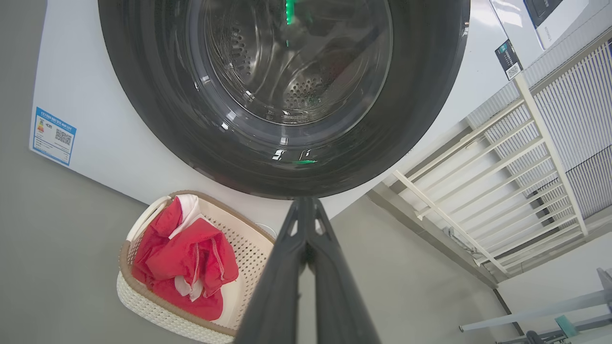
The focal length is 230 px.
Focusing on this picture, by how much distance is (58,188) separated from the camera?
1.333 feet

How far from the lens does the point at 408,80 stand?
13.60 inches

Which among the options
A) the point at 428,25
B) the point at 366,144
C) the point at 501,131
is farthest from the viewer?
the point at 501,131

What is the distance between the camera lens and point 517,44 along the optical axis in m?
0.32

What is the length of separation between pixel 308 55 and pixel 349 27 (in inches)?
2.89

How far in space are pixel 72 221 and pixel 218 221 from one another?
253 mm

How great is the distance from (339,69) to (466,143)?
54.31 inches

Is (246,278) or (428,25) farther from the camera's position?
(246,278)

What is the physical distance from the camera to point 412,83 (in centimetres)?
34.6

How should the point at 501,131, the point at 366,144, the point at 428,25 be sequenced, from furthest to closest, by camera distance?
the point at 501,131 > the point at 366,144 > the point at 428,25

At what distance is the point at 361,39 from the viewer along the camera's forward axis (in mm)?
342

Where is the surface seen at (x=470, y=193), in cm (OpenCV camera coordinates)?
(114.5, 6.8, 160.0)

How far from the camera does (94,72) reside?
12.98 inches

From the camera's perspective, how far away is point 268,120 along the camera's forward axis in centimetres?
42.8

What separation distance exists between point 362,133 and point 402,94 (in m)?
0.09

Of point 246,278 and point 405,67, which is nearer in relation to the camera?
point 405,67

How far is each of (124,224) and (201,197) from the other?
0.536ft

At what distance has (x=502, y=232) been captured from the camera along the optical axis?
181.4cm

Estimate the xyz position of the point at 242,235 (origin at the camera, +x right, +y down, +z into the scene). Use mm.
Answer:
(-144, 116, 522)

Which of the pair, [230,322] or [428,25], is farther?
[230,322]

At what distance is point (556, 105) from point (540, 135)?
17.7 cm

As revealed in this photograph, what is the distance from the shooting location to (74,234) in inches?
15.29

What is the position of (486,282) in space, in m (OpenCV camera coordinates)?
(1.647, 0.900, 2.068)
